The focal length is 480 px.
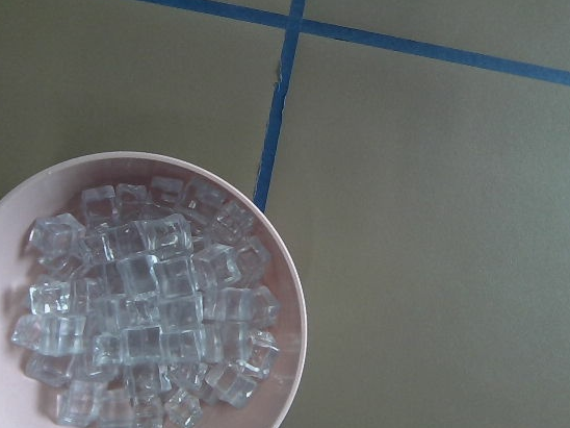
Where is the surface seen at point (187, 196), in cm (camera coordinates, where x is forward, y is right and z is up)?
(30.8, -6.2, 1.1)

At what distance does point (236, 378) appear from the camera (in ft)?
1.063

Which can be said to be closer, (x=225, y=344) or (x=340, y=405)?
(x=225, y=344)

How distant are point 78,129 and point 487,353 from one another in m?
0.358

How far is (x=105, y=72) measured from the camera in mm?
359

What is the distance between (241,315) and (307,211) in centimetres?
9.5

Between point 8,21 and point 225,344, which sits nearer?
point 225,344

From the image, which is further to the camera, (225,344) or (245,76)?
(245,76)

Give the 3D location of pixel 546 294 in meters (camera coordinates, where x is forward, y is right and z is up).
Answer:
(0.374, 0.203, -0.062)

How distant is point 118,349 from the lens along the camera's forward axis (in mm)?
315

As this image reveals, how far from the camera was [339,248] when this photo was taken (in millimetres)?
370

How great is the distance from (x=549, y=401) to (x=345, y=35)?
0.326 m

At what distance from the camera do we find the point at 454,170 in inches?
14.43

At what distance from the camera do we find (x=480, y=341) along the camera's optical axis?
14.79 inches

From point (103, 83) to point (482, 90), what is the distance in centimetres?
28.6

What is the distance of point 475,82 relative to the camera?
1.189 feet

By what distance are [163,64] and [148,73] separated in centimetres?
1.4

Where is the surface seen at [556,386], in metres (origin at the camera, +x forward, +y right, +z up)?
(0.379, 0.214, -0.136)

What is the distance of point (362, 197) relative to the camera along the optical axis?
367mm

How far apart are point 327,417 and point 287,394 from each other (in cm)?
10.4

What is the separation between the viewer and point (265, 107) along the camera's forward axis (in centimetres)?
36.2
